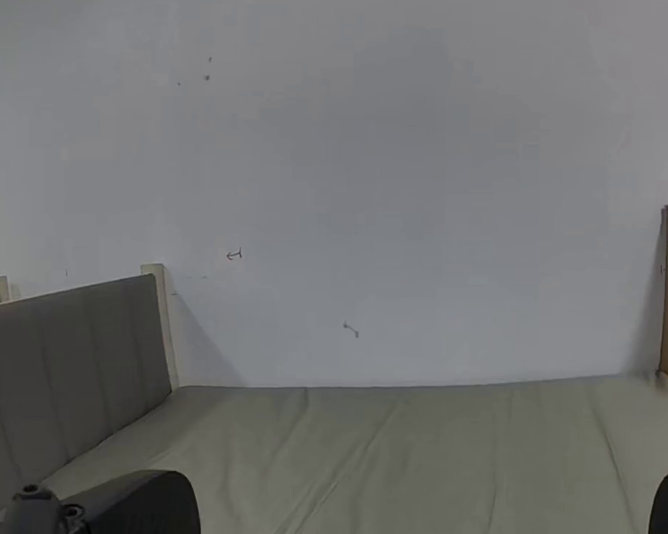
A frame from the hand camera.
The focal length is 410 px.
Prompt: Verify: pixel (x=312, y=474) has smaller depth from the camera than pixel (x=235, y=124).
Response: Yes.

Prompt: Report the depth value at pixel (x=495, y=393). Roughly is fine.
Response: 38 inches.

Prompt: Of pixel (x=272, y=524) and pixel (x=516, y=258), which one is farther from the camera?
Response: Pixel (x=516, y=258).

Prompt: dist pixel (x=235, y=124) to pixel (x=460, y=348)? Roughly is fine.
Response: 36 inches.

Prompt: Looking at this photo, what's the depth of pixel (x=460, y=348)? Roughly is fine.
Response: 43 inches.

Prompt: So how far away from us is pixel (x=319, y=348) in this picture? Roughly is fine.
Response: 46 inches.

